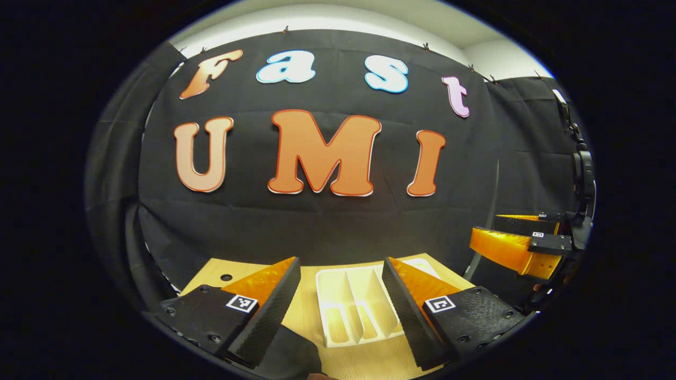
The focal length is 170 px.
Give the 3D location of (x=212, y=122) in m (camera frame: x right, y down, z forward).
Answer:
(-0.494, -0.304, 0.489)

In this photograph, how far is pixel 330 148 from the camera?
578mm

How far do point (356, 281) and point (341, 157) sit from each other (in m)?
0.468

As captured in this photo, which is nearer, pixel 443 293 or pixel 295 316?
pixel 443 293

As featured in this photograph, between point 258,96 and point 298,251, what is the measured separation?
738mm

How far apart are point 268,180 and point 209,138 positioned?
1.079 feet

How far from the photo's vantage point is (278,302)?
3.07 inches

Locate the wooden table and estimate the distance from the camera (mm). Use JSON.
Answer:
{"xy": [219, 268], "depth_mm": 596}

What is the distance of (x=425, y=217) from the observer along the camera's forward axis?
2.377 feet

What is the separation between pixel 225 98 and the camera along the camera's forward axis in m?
0.480

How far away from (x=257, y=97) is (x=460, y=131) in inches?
36.89

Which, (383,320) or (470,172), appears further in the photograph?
(470,172)

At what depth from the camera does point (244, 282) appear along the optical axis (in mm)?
84

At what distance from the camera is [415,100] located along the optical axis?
0.587m

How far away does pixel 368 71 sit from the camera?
53.8cm

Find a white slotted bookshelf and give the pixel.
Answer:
(354, 307)

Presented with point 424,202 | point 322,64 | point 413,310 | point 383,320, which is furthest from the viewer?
point 424,202

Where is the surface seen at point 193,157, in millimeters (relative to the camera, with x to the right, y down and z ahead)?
(-596, -157, 511)

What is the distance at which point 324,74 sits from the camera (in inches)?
20.51
